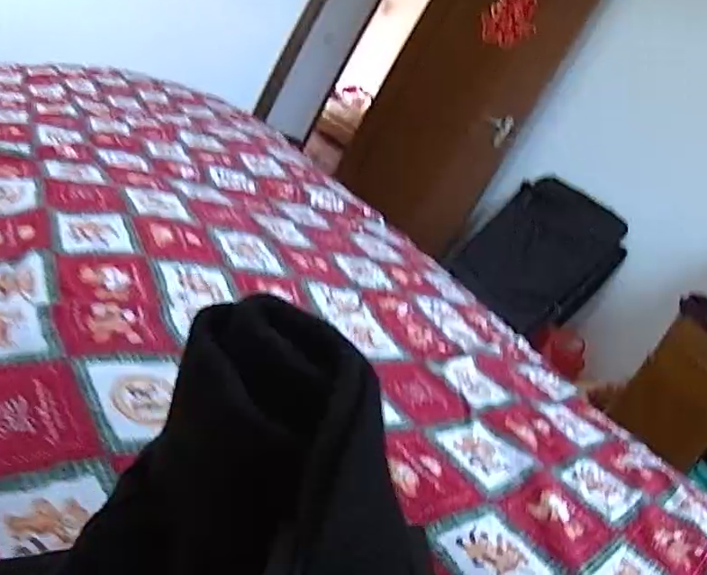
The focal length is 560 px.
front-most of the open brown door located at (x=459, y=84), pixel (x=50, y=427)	pixel (x=50, y=427)
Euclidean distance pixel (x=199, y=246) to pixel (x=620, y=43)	2.431 metres
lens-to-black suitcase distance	2.290 metres
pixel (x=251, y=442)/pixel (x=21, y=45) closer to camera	pixel (x=251, y=442)
